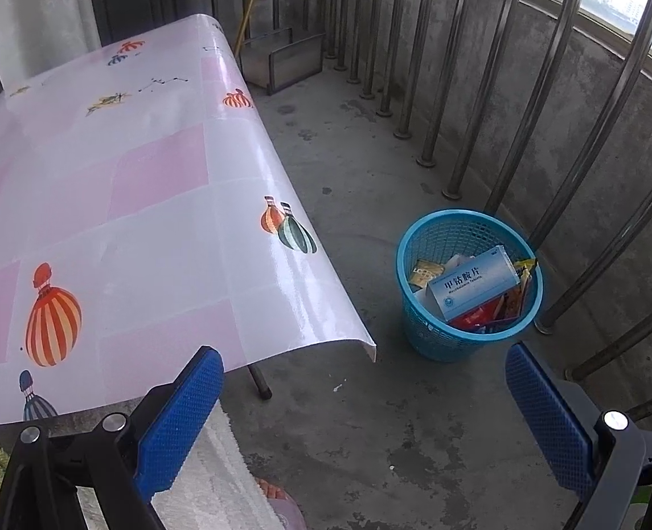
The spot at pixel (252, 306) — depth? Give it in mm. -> 200 millimetres
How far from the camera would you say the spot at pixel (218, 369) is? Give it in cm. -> 11.2 centimetres
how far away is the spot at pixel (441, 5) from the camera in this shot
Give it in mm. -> 766 millimetres
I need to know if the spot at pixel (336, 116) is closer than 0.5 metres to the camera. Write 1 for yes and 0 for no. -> 0
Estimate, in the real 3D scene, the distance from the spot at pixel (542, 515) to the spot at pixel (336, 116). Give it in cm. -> 128.6 centimetres
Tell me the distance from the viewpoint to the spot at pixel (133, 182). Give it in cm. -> 27.0 centimetres
